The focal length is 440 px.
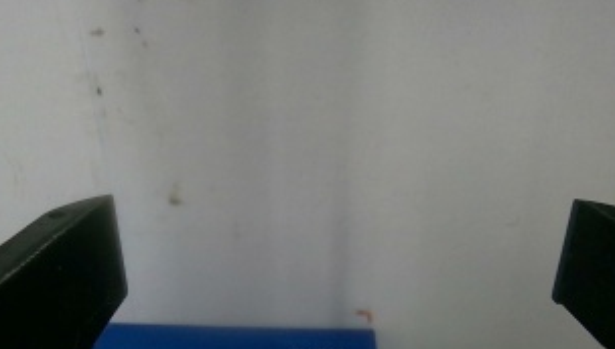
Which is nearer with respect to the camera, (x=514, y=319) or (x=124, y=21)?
(x=124, y=21)

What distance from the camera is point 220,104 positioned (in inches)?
9.79

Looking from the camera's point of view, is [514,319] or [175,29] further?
[514,319]

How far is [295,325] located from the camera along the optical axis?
10.90 inches

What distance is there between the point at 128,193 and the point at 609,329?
24.8 cm

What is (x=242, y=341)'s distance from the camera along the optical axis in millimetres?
261

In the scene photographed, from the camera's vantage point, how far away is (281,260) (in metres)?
0.27

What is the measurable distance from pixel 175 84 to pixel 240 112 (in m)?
0.04

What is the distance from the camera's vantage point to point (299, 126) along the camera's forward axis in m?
0.25

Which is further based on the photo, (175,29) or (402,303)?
(402,303)

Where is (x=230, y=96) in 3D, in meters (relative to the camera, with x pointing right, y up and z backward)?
(-0.043, 0.043, -0.247)

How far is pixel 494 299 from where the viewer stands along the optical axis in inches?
10.35

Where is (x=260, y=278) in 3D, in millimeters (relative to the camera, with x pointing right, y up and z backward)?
(-29, -65, -271)

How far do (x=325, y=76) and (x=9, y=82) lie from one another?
0.608ft

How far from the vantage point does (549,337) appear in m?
0.27

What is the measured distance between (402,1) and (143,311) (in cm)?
24.4

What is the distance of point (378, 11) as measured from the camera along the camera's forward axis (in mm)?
232

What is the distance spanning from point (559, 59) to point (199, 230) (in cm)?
21.9

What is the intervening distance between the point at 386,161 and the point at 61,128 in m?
0.19

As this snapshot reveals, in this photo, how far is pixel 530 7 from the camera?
0.743 feet

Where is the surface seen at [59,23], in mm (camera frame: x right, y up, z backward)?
(-139, 84, -245)
